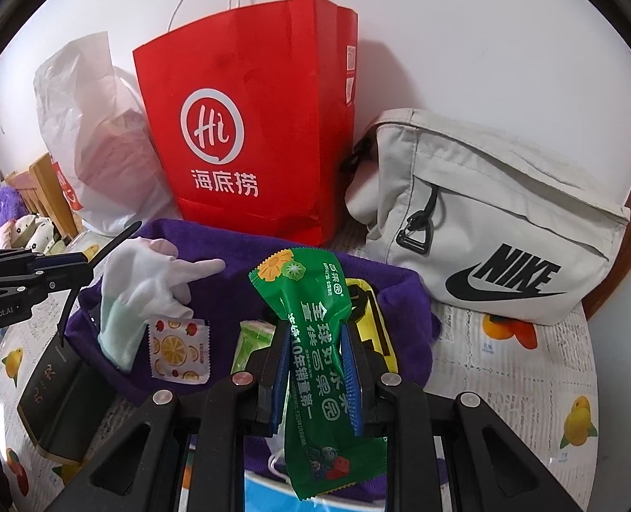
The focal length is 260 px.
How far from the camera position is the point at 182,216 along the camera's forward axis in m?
0.373

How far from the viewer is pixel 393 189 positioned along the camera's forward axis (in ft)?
0.773

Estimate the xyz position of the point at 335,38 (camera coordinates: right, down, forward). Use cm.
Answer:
(1.7, -19.1, 17.1)

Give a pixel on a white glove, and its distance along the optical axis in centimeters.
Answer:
(141, 283), 22.2 centimeters

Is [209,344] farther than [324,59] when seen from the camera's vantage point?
Yes

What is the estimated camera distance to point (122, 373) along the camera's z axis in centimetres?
18.5

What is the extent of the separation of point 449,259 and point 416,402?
0.183m

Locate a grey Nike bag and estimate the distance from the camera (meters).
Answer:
[482,211], 0.188 meters

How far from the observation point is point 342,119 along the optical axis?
9.55 inches

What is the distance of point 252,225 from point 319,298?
19.6 centimetres

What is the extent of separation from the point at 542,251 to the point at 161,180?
475 millimetres

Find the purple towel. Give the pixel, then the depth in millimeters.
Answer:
[243, 245], 287 millimeters

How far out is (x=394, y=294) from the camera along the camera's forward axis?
229 millimetres

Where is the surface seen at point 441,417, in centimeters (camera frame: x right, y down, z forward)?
(3.8, 4.9, 6.2)

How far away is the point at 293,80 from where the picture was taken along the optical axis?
17.5 cm

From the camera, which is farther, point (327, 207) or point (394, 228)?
point (327, 207)

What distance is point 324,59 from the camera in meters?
0.170

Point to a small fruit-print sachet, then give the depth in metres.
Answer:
(177, 349), 0.204 metres

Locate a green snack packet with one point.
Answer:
[307,313]

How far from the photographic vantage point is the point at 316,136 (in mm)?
207

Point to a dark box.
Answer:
[56, 398]

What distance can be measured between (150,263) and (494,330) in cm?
36.5

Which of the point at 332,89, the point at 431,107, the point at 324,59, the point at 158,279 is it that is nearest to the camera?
the point at 324,59
